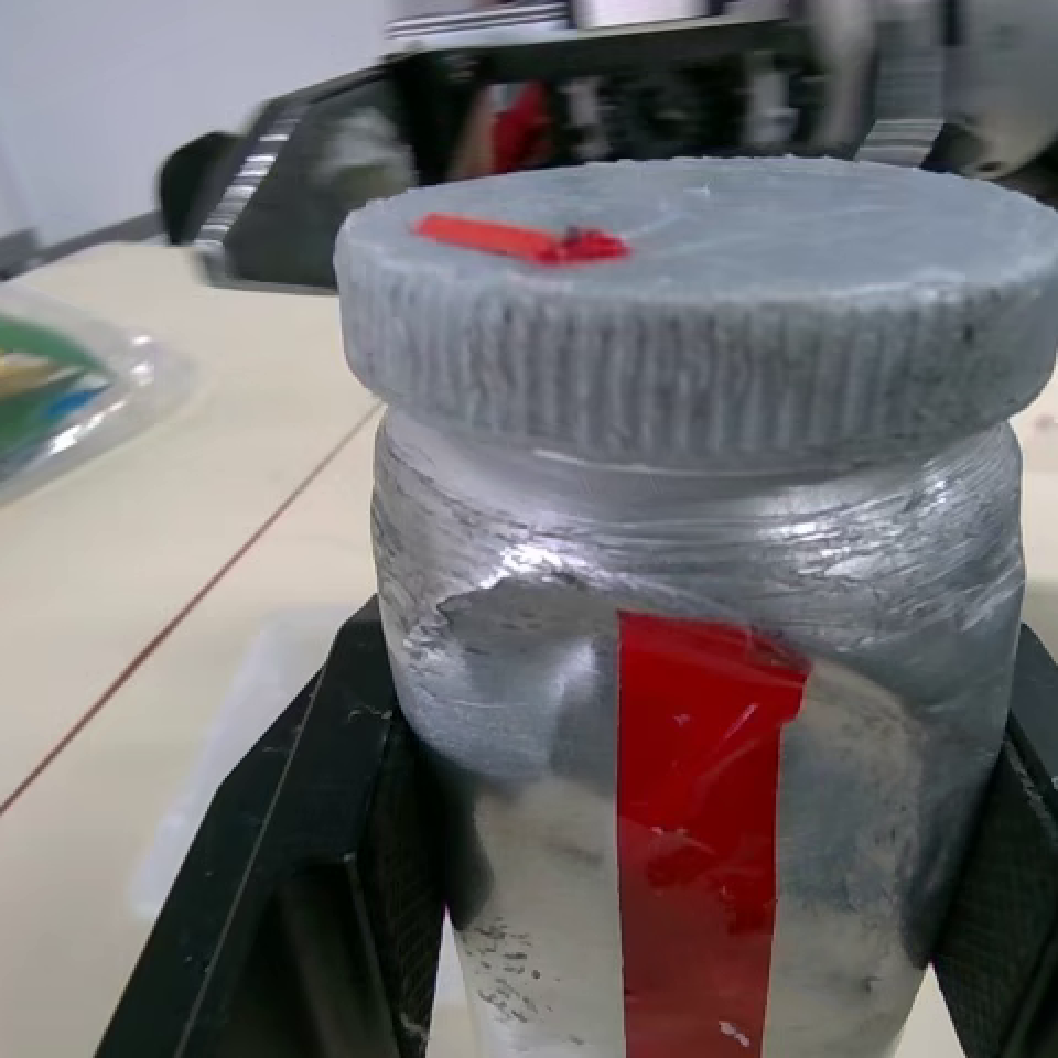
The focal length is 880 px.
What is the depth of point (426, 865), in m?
0.07
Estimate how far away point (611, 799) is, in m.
0.06
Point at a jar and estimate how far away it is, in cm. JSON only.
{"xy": [697, 545], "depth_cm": 5.4}
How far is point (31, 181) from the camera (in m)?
0.79
